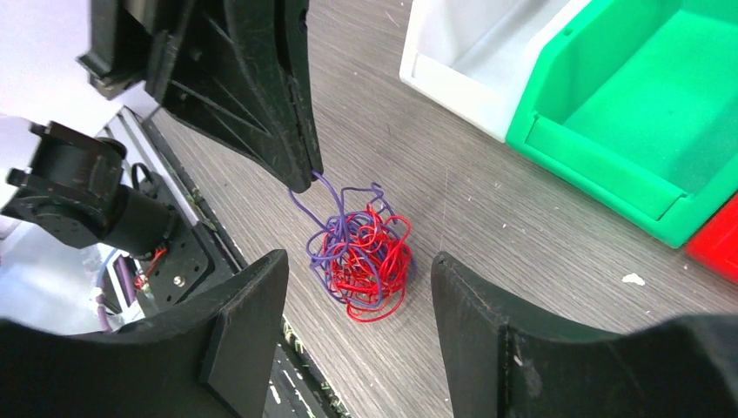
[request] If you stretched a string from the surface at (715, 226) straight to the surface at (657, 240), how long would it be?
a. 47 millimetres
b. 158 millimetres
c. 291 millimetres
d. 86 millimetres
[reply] a. 47 millimetres
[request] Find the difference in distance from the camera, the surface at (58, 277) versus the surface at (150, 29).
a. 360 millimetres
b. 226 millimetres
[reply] a. 360 millimetres
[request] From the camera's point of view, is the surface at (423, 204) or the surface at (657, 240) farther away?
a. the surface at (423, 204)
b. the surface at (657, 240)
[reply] a. the surface at (423, 204)
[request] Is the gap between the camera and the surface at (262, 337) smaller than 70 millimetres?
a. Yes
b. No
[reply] b. No
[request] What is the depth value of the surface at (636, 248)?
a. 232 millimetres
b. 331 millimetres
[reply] a. 232 millimetres
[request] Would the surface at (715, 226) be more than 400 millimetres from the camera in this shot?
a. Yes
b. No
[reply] b. No
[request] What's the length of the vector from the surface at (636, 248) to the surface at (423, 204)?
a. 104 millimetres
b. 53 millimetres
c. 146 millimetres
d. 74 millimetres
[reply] c. 146 millimetres
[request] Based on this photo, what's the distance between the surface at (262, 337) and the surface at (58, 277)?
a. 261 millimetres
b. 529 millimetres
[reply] b. 529 millimetres
